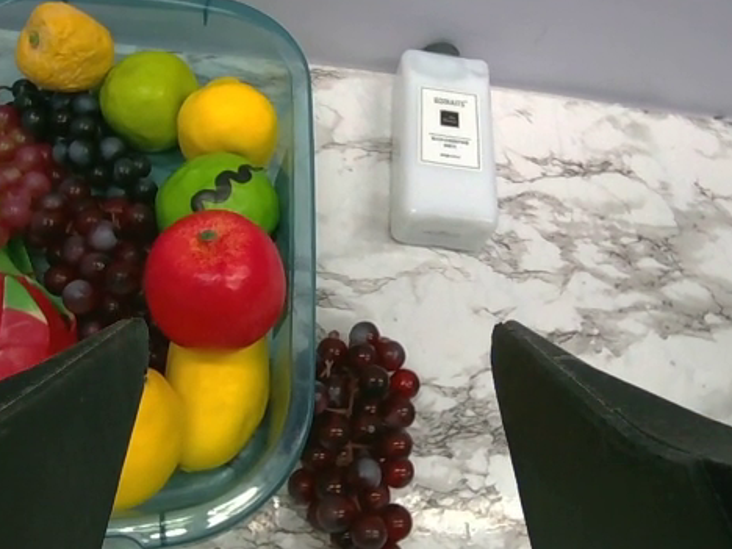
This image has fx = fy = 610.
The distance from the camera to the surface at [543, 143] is 54.9 centimeters.
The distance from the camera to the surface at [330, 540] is 38.4 centimeters.
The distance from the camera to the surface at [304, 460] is 36.9 centimeters.
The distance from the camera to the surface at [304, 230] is 37.8 centimeters.
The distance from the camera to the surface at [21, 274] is 36.8 centimeters.
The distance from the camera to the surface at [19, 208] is 37.5 centimeters.
